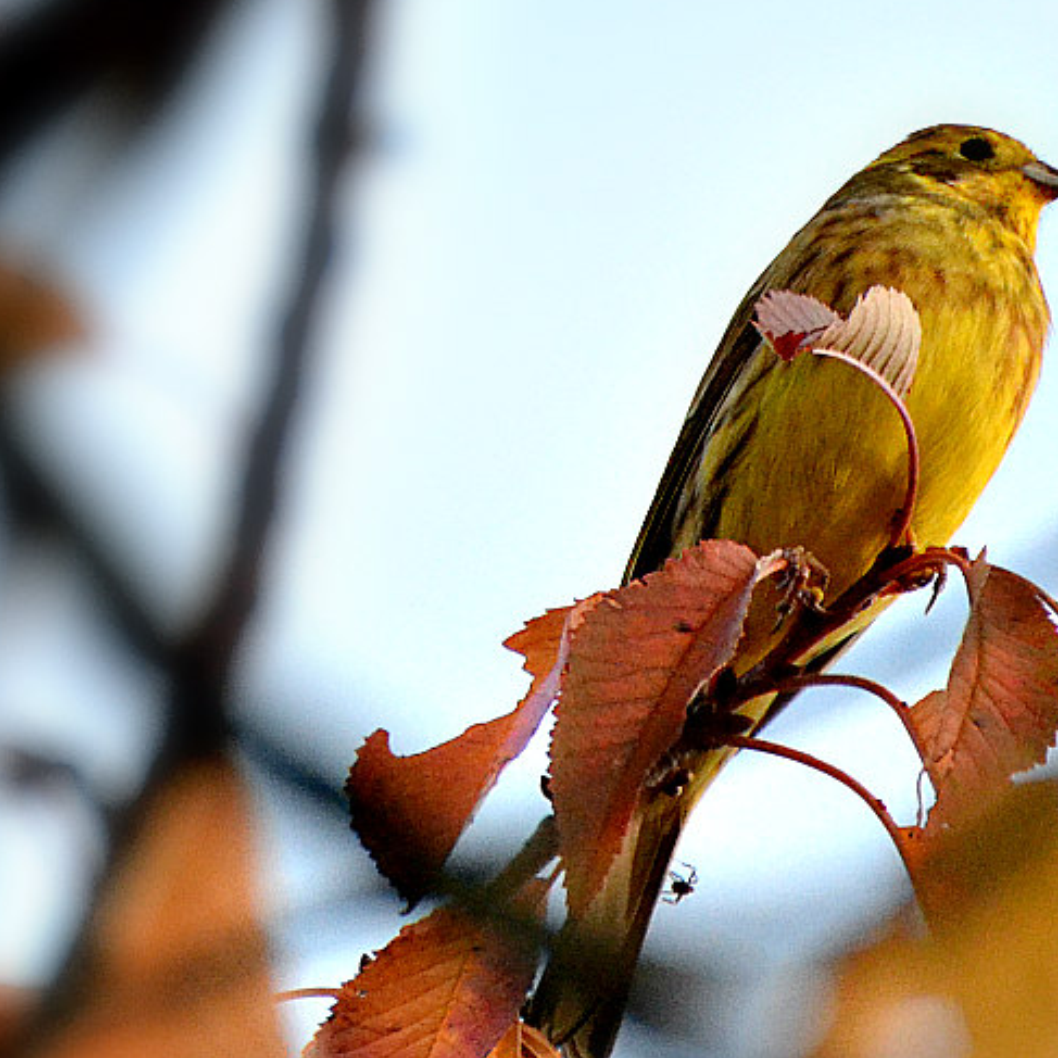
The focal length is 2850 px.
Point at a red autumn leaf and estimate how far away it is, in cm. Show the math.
Position in the image: (639, 691)
Edges: (570, 909), (713, 539)
Size in the image = √((713 − 570)² + (909 − 539)²) = 397 px
True size ≈ 6.1 cm
Distance from the camera = focal length × true size / size in the image = 2850 × 6.1 / 397 = 43.8 cm
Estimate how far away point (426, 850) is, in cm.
44.6
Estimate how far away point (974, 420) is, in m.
0.650
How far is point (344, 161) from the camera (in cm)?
44.1
